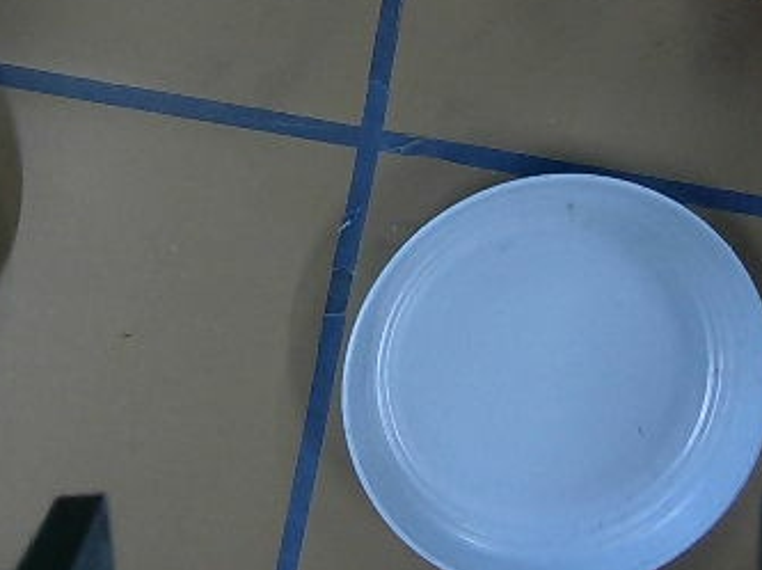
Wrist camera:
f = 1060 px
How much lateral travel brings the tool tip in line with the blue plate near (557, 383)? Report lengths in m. right: 0.086 metres
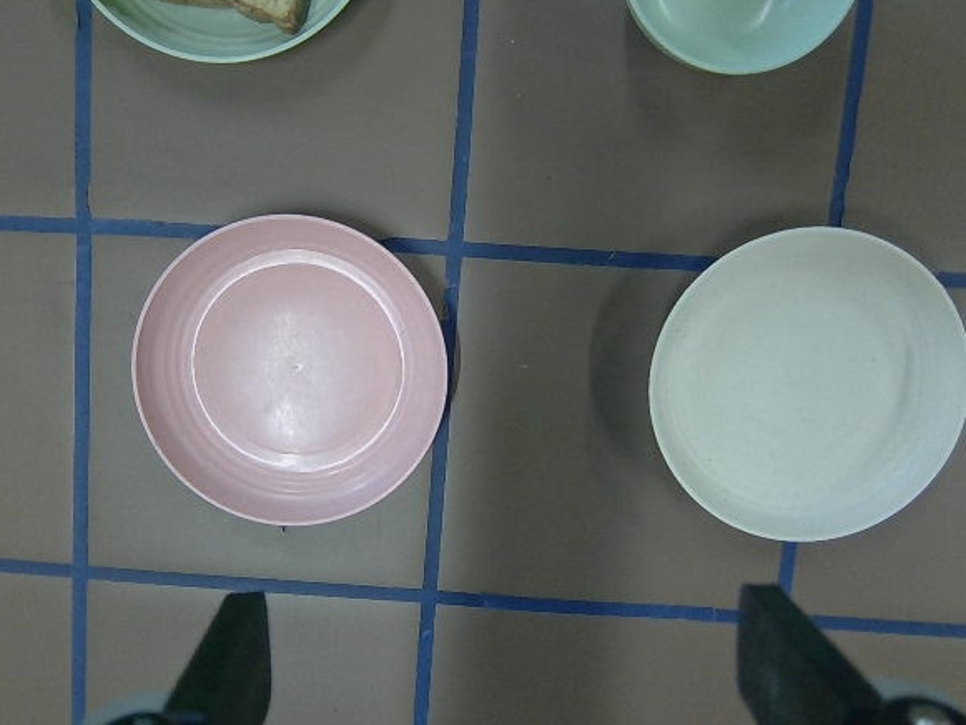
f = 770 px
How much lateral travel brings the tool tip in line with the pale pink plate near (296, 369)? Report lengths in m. left: 0.110 metres
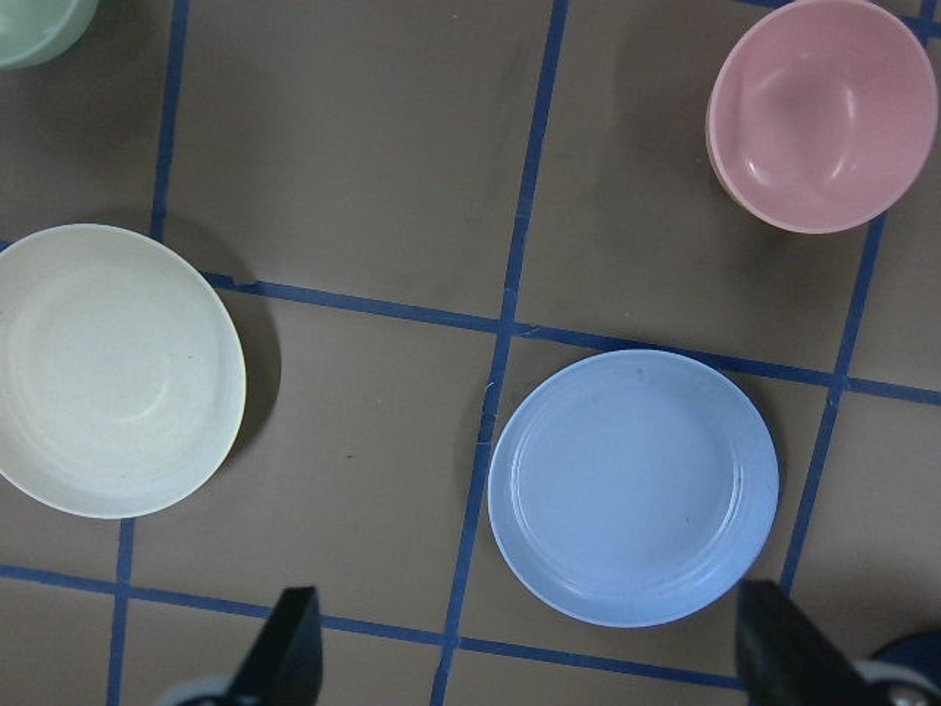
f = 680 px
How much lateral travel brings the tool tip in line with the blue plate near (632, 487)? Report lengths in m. right: 0.102 metres
